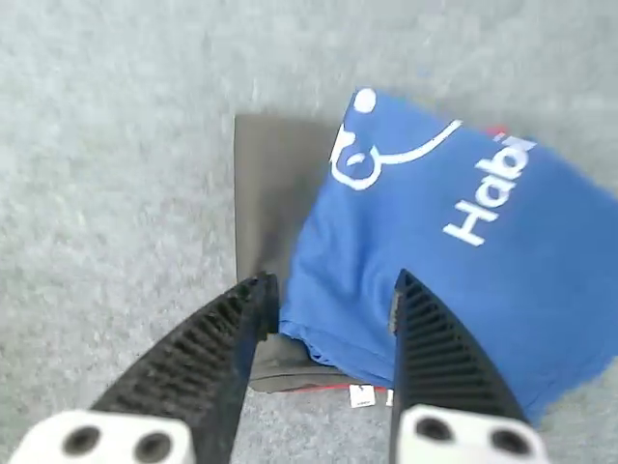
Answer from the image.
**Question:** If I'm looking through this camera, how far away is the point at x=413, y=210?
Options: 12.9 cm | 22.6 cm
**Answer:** 22.6 cm

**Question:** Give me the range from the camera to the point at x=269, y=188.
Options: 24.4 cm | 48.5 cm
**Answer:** 24.4 cm

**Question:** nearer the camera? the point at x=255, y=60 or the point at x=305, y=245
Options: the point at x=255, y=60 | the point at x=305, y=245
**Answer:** the point at x=305, y=245

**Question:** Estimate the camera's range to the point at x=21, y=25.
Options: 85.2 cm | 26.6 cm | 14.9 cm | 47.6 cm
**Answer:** 26.6 cm

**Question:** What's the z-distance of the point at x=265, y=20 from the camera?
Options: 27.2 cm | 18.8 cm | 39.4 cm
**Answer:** 27.2 cm

